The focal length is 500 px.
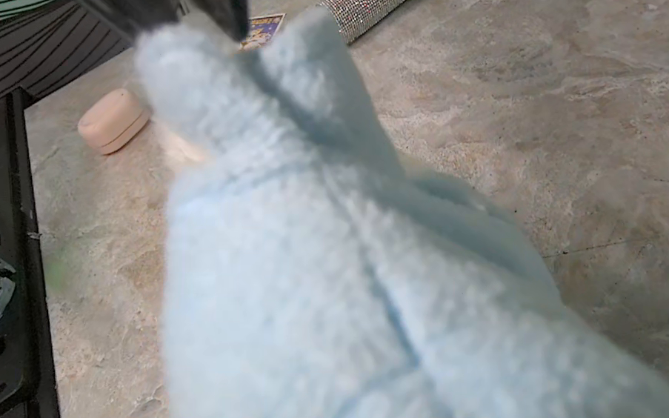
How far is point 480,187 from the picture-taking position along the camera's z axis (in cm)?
32.0

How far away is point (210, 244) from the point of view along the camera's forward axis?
6.4 centimetres

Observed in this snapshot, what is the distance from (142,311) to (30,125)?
0.322 metres

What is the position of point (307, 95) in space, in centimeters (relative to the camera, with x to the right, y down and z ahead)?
(-0.3, -1.4, 7.1)

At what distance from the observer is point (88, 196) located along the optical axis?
18.85 inches

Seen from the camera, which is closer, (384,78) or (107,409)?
(107,409)

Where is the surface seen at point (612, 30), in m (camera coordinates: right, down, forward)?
(0.211, -0.127, 0.361)

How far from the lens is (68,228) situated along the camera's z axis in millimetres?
459

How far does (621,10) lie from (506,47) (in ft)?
0.299

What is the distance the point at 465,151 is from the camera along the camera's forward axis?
1.125 ft

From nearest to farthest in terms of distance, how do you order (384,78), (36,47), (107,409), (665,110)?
(665,110), (107,409), (384,78), (36,47)

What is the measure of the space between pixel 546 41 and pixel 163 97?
1.232ft

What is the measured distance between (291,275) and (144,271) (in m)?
0.360

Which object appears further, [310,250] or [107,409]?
[107,409]

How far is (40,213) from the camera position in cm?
48.8

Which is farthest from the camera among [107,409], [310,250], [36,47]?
[36,47]

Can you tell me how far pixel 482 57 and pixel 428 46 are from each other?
52mm

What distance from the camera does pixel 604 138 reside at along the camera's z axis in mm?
304

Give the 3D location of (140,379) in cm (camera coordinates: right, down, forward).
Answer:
(-11.8, 10.2, 33.3)

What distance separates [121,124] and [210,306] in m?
0.471

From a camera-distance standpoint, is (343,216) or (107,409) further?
(107,409)

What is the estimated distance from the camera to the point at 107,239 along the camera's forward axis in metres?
0.432

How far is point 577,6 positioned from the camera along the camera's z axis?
1.284ft
